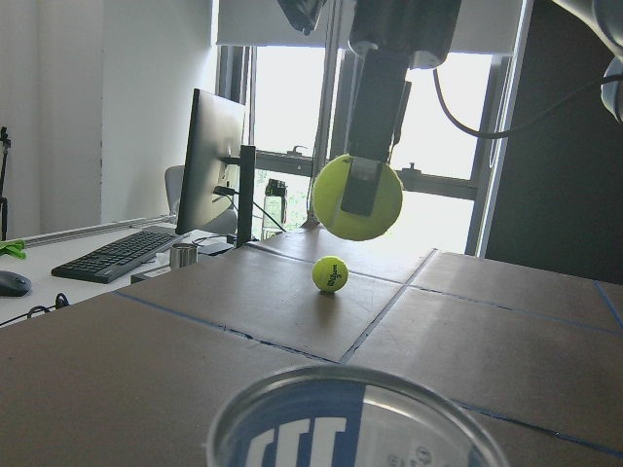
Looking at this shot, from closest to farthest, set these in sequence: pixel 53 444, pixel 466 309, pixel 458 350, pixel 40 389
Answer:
pixel 53 444 < pixel 40 389 < pixel 458 350 < pixel 466 309

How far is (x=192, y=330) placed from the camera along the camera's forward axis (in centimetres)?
63.4

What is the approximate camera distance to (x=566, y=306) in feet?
3.021

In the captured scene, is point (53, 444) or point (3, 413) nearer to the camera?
point (53, 444)

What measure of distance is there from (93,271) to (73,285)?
0.058 metres

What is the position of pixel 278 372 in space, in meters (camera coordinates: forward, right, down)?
(0.549, -0.040, 0.165)

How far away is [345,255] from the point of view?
3.691 ft

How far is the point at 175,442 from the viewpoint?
0.412m

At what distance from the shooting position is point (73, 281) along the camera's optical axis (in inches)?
40.64

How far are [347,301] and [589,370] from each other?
1.255 feet

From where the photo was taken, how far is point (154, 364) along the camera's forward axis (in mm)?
538

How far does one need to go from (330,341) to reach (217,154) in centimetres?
67.8

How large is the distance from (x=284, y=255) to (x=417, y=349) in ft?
1.573

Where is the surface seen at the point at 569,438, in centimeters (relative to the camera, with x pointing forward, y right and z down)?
(48.2, 27.6, 21.7)

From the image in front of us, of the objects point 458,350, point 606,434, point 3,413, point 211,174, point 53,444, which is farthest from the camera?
point 211,174

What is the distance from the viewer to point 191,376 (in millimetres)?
521

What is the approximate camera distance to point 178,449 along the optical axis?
0.403 metres

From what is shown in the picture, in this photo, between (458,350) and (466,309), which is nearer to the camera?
(458,350)

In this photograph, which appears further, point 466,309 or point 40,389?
point 466,309

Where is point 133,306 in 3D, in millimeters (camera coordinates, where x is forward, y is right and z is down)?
(688, -270, 108)

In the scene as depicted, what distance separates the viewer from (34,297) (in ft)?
3.040

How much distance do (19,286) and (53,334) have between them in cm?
43.7

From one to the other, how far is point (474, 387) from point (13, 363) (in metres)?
0.544
